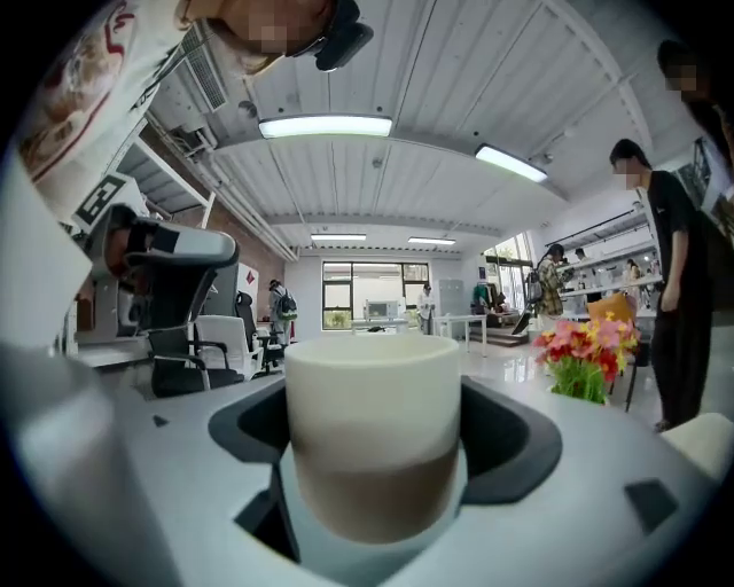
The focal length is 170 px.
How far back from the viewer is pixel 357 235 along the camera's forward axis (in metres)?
3.661

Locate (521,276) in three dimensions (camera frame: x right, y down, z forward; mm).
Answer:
(5327, -543, 5043)

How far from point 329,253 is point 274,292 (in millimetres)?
2466

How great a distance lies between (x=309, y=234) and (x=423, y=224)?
2802 millimetres

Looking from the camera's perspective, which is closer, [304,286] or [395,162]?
[395,162]

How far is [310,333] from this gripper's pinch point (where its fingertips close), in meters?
5.171

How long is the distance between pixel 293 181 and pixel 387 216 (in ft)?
6.476

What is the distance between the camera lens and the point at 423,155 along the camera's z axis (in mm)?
1938

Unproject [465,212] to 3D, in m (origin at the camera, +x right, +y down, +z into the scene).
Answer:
(2.011, -1.713, 3.283)

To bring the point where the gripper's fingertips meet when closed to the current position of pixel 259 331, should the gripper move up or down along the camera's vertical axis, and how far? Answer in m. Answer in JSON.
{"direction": "down", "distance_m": 0.441}

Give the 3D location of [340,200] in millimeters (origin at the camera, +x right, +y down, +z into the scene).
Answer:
(-575, -1682, 2922)

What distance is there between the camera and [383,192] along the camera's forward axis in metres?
2.758

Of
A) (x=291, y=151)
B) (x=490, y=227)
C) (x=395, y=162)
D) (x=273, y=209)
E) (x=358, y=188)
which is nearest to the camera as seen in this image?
(x=291, y=151)

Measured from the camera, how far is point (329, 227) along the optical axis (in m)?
3.876

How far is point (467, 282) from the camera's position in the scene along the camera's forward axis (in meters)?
5.330

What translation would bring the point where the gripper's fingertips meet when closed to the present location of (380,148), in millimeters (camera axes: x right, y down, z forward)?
(117, -1899, 1746)

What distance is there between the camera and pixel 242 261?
9.184ft

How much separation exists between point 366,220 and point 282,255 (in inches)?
101.64

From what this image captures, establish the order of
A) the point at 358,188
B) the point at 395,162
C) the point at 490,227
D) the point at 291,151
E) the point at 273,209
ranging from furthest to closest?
the point at 490,227
the point at 273,209
the point at 358,188
the point at 395,162
the point at 291,151

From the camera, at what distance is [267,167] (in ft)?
6.524

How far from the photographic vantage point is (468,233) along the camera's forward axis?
150.30 inches

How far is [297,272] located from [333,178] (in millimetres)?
3213

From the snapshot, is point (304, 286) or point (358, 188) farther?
point (304, 286)

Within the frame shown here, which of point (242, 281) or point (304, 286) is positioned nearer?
point (242, 281)

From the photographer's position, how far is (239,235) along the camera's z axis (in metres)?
2.671

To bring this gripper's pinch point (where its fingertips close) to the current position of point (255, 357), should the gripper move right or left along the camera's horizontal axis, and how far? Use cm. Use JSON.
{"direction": "left", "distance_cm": 115.8}

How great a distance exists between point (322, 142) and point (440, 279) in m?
4.728
